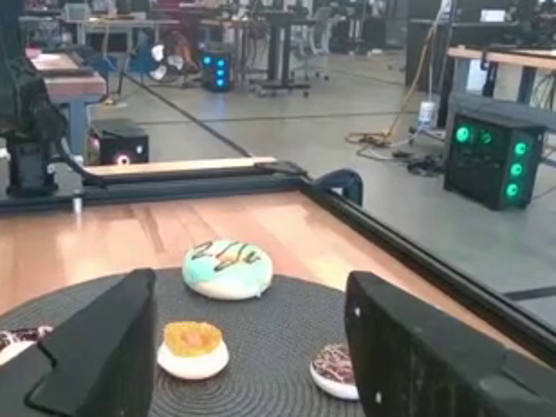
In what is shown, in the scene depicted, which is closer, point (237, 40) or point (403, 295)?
point (403, 295)

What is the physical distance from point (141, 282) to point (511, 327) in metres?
0.46

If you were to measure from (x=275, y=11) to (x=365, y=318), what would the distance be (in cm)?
470.0

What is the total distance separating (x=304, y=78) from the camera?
4.72 meters

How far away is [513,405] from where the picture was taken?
0.215 ft

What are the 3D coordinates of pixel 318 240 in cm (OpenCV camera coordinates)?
(4.2, 3.6, 66.1)

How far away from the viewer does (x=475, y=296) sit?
1.758ft

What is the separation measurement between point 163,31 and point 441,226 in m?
2.66

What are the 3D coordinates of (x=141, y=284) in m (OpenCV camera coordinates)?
(-0.023, 0.013, 0.096)

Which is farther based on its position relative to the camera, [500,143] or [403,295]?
[500,143]

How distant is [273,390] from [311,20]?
450.1cm

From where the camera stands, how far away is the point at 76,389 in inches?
2.41

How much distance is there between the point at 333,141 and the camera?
12.392ft

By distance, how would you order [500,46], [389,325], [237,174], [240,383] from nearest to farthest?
[389,325]
[240,383]
[237,174]
[500,46]

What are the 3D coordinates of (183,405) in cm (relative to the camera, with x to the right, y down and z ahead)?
(-6.2, 12.7, 37.4)

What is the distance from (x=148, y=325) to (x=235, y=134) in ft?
12.15

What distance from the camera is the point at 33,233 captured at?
0.63 metres

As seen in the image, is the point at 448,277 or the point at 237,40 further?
the point at 237,40

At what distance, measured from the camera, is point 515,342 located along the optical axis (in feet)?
1.62

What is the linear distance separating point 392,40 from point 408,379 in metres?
4.96

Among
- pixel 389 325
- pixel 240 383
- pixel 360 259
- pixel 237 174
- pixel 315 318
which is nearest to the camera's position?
pixel 389 325

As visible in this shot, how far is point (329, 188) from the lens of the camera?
797 millimetres

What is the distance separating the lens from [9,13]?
2.026ft
